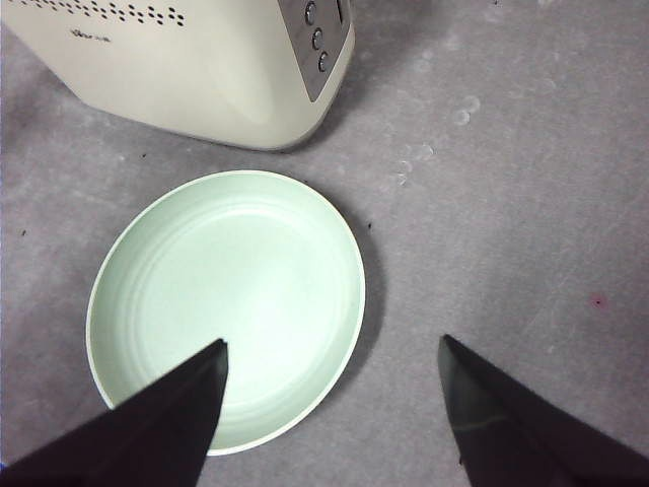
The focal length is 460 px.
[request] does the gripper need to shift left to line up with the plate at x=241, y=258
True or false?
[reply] true
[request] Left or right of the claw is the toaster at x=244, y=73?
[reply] left
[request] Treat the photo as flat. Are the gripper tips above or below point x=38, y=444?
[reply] above
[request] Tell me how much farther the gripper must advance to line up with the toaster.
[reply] roughly 8.0in
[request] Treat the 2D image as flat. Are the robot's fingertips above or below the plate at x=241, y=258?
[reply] below
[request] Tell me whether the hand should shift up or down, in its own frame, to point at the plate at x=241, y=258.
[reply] down
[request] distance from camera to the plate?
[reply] roughly 13.8in
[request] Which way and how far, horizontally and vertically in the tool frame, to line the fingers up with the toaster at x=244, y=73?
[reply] 2.2in to the left; 2.6in up
